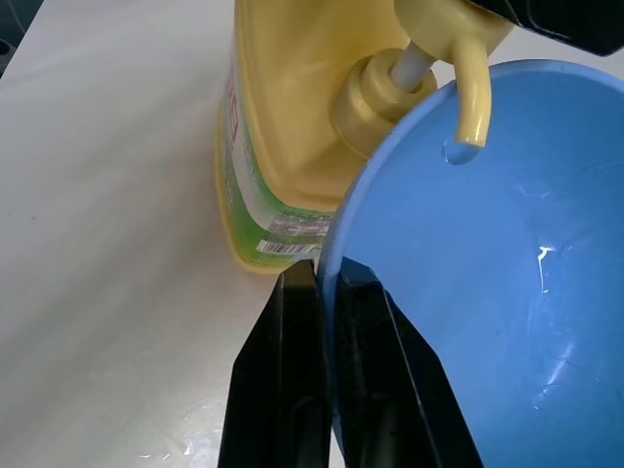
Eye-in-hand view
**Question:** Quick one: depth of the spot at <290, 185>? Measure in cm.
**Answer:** Somewhere near 14 cm.

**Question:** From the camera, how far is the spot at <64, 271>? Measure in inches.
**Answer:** Approximately 9 in.

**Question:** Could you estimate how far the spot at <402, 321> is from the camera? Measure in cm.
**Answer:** Maybe 7 cm.

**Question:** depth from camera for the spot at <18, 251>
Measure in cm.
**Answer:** That's 22 cm.

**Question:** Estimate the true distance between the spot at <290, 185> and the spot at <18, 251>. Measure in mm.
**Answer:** Best guess: 179 mm.

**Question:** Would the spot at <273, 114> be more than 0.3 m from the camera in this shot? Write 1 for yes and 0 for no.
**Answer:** 0

